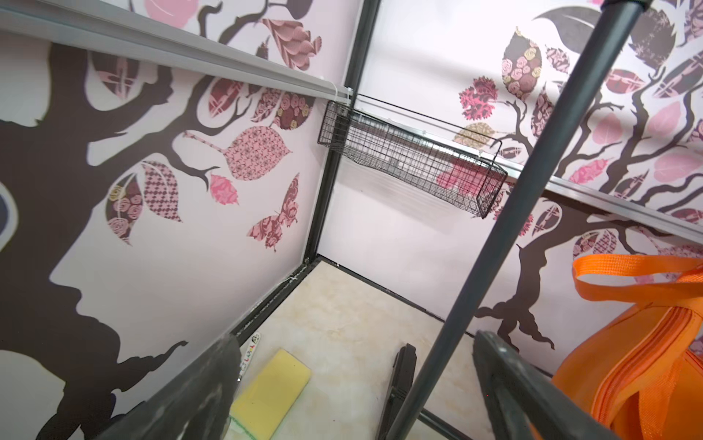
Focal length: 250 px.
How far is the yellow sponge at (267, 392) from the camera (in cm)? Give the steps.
True size ≈ 6.9 cm
Edges: (252, 381), (288, 409)
Apparent size = sqrt((288 - 252)^2 + (409 - 381)^2) = 46 px
Depth = focal length * true size / apparent size = 250 * 6.9 / 46 = 37.5 cm
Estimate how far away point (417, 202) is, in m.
0.658
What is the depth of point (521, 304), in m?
0.650
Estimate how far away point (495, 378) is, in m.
0.073
